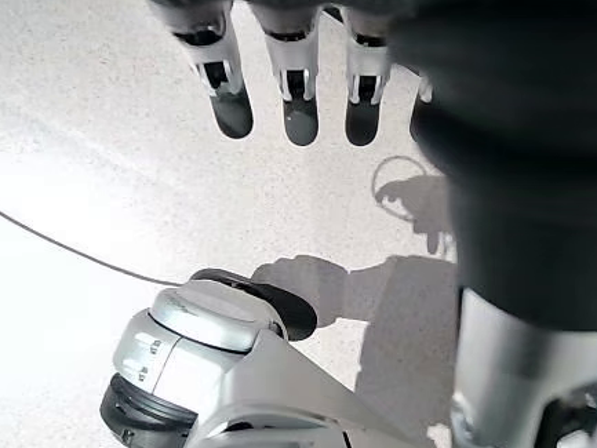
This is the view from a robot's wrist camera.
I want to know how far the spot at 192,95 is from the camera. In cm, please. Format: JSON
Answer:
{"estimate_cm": 64.2}
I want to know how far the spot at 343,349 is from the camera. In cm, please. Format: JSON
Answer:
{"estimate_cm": 66.1}
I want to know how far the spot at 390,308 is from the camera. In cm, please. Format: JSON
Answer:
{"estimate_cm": 68.3}
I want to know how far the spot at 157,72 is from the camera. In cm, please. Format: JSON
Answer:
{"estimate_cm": 63.6}
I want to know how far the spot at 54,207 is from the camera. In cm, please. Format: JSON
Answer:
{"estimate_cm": 59.6}
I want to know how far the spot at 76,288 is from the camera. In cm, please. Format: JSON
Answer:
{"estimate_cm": 58.6}
